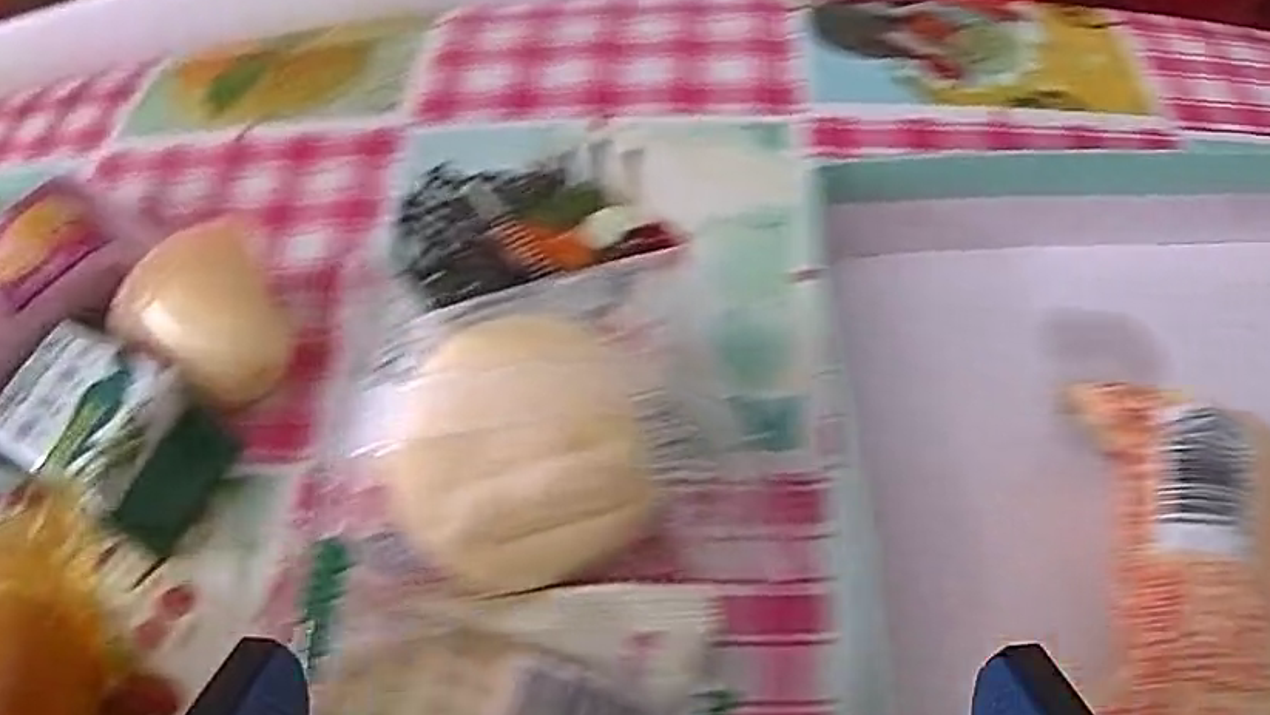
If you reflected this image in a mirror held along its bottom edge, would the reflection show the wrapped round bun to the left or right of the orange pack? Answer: left
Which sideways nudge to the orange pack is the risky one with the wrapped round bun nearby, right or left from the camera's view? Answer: left
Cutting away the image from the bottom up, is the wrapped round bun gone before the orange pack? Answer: no
